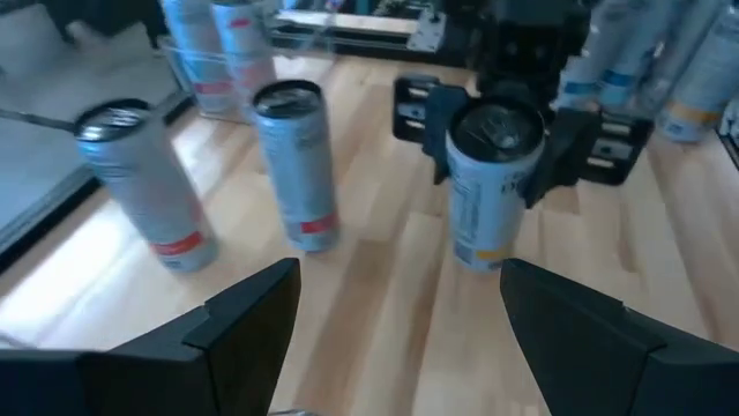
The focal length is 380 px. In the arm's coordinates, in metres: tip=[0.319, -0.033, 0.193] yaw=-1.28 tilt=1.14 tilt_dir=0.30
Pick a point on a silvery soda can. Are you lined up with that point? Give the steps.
Silvery soda can: pixel (497, 132)
Spot straight below the gripper: below the image
Offset right in the image ≈ 0.068 m
Offset up in the image ≈ 0.139 m
Image right, in the arm's axes = (cos(yaw), sin(yaw)) = (cos(-1.28), sin(-1.28)) = (0.287, -0.958)
Image up, in the arm's axes = (-sin(yaw), cos(yaw)) = (0.958, 0.287)
Move = offset right * image right + offset up * image up = 0.068 * (0.287, -0.958) + 0.139 * (0.958, 0.287) = (0.153, -0.025) m
Target = tip + move = (0.319, -0.033) + (0.153, -0.025) = (0.472, -0.058) m
Distance to move = sqrt(0.153^2 + (-0.025)^2) = 0.155 m
Lined up (within 0.02 m)? 0.155 >= 0.02, so no
